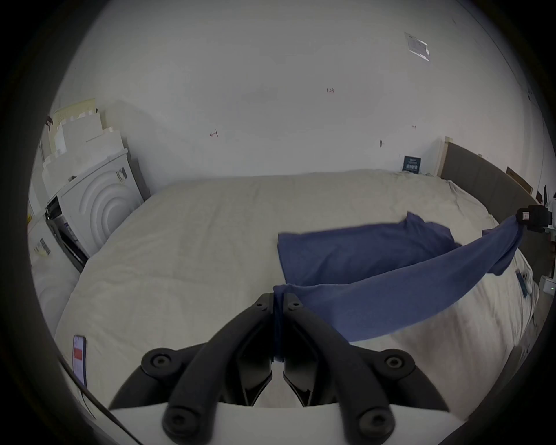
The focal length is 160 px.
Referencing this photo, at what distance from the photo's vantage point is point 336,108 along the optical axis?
2.327ft

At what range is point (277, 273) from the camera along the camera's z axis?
0.358 m

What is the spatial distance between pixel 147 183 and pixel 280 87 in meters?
1.087

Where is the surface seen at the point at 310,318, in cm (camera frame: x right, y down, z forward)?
(1.7, 5.0, 7.6)

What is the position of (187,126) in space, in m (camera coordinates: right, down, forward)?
(-0.525, -0.556, 0.744)

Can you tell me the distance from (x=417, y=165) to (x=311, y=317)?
1353mm

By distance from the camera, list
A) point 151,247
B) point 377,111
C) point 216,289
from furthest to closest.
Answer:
point 377,111
point 151,247
point 216,289

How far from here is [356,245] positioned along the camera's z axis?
0.390 meters

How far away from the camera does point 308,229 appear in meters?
0.475

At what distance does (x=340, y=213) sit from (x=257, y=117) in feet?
2.122

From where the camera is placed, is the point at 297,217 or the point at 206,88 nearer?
the point at 297,217

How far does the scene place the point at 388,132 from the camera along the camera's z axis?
2.500 feet

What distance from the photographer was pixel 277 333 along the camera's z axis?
0.276 feet

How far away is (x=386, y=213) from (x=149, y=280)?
2.551 ft

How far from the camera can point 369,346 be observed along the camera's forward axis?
8.13 inches

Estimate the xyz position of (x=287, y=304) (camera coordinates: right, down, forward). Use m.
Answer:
(0.006, 0.048, 0.090)

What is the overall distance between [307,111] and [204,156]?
63.6cm

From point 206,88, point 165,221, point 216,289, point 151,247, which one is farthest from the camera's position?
point 206,88

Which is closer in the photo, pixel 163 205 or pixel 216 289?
pixel 216 289

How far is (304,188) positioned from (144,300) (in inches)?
27.47

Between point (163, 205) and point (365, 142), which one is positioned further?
point (365, 142)

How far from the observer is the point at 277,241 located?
1.452 ft

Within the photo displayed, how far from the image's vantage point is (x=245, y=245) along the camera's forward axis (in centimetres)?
43.5
